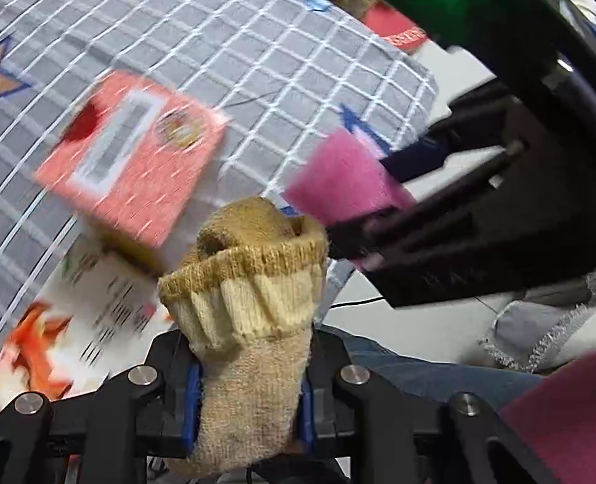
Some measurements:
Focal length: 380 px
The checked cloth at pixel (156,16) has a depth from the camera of 354 millimetres.
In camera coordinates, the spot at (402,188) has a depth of 202 millimetres.
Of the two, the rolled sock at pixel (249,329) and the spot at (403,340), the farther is the spot at (403,340).
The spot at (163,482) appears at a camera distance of 252 millimetres.
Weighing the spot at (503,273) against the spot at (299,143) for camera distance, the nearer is the spot at (503,273).
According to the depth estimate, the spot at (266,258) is 81 millimetres from the camera.
